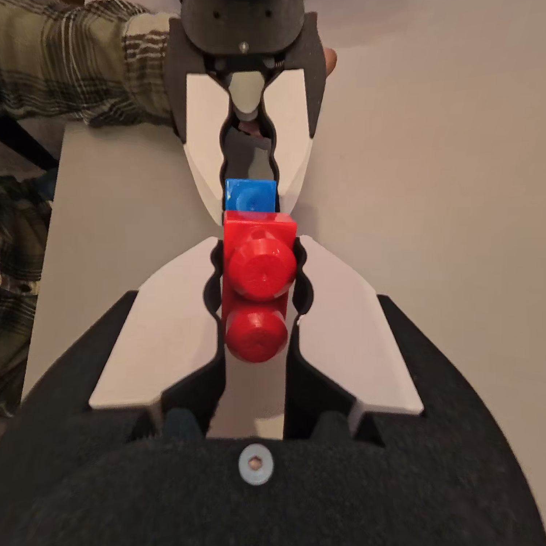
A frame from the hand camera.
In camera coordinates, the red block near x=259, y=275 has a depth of 11 cm.
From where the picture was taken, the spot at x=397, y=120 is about 30 cm away.
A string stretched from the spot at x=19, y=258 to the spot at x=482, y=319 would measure 55 cm.
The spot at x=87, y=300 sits 31 cm from the camera.
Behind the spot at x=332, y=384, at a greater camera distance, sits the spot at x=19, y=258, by 32 cm.
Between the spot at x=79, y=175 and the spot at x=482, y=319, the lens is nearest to the spot at x=482, y=319.
